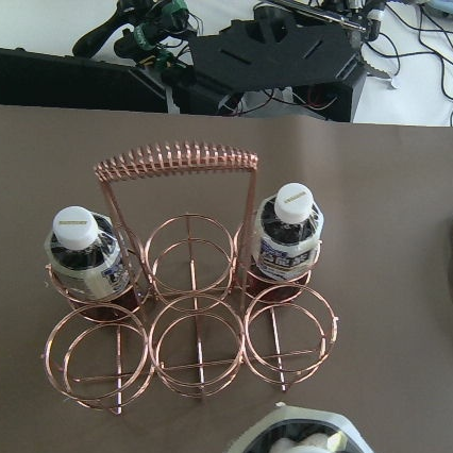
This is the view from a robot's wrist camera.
Question: Edge to edge, how wide is the bottle located at [83, 247]? Reply in plain English.
Answer: 57 millimetres or so.

Question: For this image, determine the depth of the bottle located at [83, 247]. Reply in plain English.
Answer: Roughly 377 millimetres.

